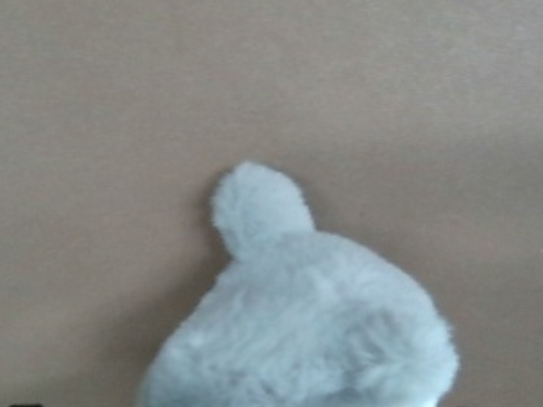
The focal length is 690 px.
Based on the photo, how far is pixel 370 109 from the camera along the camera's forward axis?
0.799 feet

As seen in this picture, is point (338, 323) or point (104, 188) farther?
point (104, 188)

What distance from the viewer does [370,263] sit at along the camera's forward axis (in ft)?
0.621

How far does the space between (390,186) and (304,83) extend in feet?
0.158

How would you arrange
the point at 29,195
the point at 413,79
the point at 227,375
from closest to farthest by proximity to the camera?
1. the point at 227,375
2. the point at 29,195
3. the point at 413,79

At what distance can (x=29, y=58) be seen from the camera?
0.725ft

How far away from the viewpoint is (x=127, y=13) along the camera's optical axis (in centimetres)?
22.6

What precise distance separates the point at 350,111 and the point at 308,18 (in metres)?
0.035

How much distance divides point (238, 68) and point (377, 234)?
76mm

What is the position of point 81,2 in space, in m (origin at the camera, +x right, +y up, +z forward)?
(-0.061, 0.065, 0.223)

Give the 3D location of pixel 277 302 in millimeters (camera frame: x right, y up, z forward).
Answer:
(2, -25, 178)

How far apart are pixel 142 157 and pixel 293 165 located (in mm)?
51

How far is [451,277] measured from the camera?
0.254 m

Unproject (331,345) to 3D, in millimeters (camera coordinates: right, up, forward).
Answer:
(15, -34, 168)

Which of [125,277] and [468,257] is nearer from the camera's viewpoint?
[125,277]

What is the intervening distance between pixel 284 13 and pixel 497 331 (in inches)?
5.57

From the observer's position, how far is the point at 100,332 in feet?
0.762

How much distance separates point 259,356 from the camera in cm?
16.7

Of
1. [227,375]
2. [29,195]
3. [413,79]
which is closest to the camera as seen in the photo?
[227,375]

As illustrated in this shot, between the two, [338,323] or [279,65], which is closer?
[338,323]

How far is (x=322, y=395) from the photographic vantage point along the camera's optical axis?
165 millimetres

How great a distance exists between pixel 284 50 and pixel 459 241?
0.311 ft

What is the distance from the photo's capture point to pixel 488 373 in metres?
0.261
